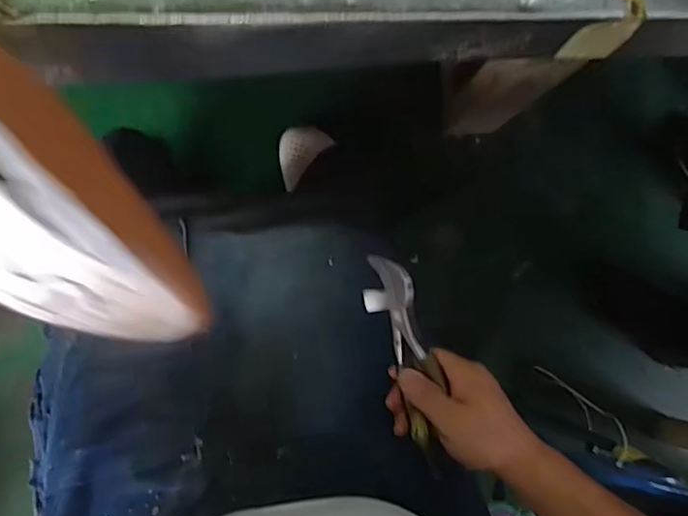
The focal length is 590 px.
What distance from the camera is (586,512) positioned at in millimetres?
418

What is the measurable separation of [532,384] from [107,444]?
2.719 ft

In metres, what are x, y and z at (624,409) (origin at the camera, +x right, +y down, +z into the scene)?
(0.571, 0.314, 1.182)

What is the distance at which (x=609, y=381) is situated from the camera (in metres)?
1.150

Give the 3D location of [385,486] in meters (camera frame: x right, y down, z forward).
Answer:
(0.035, 0.199, 0.488)

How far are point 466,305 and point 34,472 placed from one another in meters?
0.775

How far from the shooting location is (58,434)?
0.482m

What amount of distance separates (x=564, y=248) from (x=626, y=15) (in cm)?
73.9

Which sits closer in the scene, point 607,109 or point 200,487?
point 200,487

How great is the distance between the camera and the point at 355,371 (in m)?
0.513

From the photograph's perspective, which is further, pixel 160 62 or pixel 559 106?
pixel 559 106

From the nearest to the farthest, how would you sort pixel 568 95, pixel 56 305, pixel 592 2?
pixel 56 305 < pixel 592 2 < pixel 568 95

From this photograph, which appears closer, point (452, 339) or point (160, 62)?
point (160, 62)

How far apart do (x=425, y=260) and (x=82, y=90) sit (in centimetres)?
63.4

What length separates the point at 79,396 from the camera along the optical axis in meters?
0.481

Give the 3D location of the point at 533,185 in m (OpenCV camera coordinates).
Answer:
(0.343, -0.124, 1.090)

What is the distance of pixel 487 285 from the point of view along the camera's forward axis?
108.9 cm

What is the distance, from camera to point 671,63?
1.152 metres

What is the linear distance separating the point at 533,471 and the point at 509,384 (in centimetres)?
65.1

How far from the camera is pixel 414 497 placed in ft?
1.593

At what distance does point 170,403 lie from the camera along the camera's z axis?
0.487 m

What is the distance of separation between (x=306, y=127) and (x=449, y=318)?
0.426 meters

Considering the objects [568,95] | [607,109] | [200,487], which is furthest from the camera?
[607,109]
